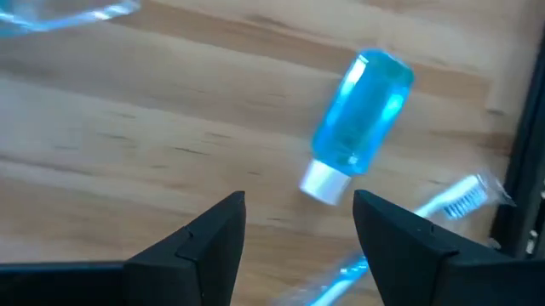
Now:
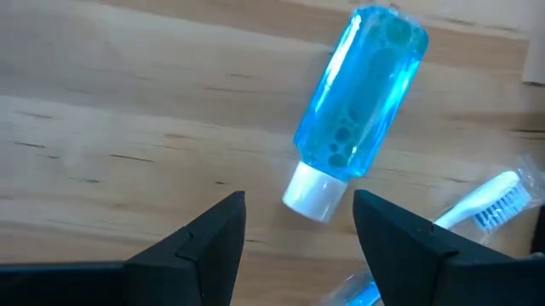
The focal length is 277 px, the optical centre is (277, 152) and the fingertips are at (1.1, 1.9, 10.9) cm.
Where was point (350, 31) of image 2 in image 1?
[356, 65]
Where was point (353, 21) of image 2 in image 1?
[359, 59]
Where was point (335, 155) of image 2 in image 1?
[342, 157]
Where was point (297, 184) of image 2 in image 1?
[313, 176]
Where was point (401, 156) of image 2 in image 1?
[392, 160]
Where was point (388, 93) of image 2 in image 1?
[384, 112]
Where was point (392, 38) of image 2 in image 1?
[387, 74]
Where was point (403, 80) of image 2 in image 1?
[394, 104]
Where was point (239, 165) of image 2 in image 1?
[269, 160]
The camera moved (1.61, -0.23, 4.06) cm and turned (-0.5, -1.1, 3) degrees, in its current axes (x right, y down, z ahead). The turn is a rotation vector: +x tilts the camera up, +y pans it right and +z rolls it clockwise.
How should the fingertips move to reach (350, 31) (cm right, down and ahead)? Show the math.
Match in image 1: (356, 65)
Lens distortion: small
Without the rotation = (356, 65) rotated by (0.5, 1.1, -3) degrees = (357, 58)
Parallax in y = 58 - 31 = 27 px
Pixels from centre = 58 - 152 = -94 px
Depth = (focal length × move down - pixels from centre × move ahead) / parallax = (277 × (-0.23) - (-94) × 4.06) / 27 = (-63.71 - (-381.64)) / 27 = 317.93 / 27 = 11.8 cm
Right of the camera = (x - centre x) × depth / focal length = (350 - 277) × 11.8 / 277 = 3.1 cm
Down from the camera = (y - centre y) × depth / focal length = (31 - 152) × 11.8 / 277 = -5.2 cm
From the fingertips = (right, down, depth) - fingertips = (3.1, -5.2, 11.8) - (1.1, 1.9, 10.9) = (2.0, -7.1, 0.9) cm
Would the fingertips close on that exact spot? no
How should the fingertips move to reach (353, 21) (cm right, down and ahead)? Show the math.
Match in image 1: (359, 59)
Lens distortion: small
Without the rotation = (359, 59) rotated by (0.5, 1.1, -3) degrees = (360, 51)
Parallax in y = 51 - 21 = 30 px
Pixels from centre = 51 - 152 = -101 px
Depth = (focal length × move down - pixels from centre × move ahead) / parallax = (277 × (-0.23) - (-101) × 4.06) / 30 = (-63.71 - (-410.06)) / 30 = 346.35 / 30 = 11.5 cm
Right of the camera = (x - centre x) × depth / focal length = (353 - 277) × 11.5 / 277 = 3.2 cm
Down from the camera = (y - centre y) × depth / focal length = (21 - 152) × 11.5 / 277 = -5.4 cm
From the fingertips = (right, down, depth) - fingertips = (3.2, -5.4, 11.5) - (1.1, 1.9, 10.9) = (2.1, -7.3, 0.6) cm
Would the fingertips close on that exact spot? no
